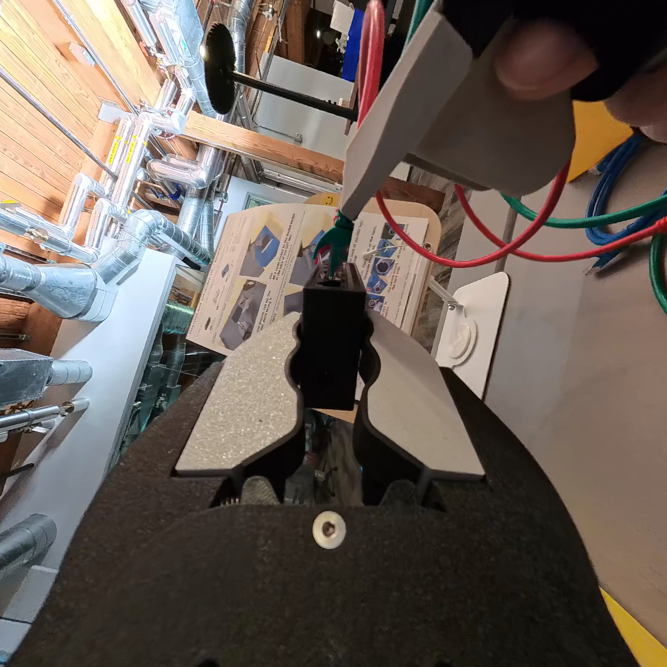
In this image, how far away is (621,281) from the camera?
261 mm

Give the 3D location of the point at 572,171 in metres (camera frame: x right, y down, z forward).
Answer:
(0.289, -0.196, 0.338)

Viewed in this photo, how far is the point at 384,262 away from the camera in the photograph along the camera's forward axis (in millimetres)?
419

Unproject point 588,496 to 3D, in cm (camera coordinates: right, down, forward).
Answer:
(21.6, 13.8, 23.8)

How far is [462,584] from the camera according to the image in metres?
0.043

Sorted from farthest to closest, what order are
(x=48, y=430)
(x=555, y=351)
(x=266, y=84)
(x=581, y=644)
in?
(x=48, y=430) → (x=266, y=84) → (x=555, y=351) → (x=581, y=644)

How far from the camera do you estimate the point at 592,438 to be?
9.72 inches

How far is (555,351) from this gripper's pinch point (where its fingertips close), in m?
0.296

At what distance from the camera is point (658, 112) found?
0.083 meters

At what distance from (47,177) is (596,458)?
3.674 m

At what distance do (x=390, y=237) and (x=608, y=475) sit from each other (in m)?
0.353

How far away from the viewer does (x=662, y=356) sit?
21.5 centimetres

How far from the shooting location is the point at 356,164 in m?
0.096

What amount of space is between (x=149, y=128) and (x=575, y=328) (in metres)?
3.406

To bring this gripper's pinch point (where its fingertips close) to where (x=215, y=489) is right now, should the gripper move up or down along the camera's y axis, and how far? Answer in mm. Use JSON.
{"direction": "down", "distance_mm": 41}

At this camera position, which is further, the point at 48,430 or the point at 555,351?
the point at 48,430

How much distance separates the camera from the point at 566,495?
10.02 inches

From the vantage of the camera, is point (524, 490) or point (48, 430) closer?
point (524, 490)

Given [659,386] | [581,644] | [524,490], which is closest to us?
[581,644]

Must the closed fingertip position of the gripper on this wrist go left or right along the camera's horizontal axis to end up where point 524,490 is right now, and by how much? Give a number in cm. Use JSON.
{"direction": "right", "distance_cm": 4.2}

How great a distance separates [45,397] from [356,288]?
11.667 feet

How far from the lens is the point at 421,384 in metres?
0.086

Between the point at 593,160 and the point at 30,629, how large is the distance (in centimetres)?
49.9

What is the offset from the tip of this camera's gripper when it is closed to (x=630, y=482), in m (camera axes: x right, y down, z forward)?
(0.227, 0.122, 0.068)

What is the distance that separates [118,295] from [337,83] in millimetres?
5160

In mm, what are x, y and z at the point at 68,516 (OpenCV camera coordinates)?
(-2302, 1595, 2435)

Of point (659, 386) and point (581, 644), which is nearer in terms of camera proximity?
point (581, 644)
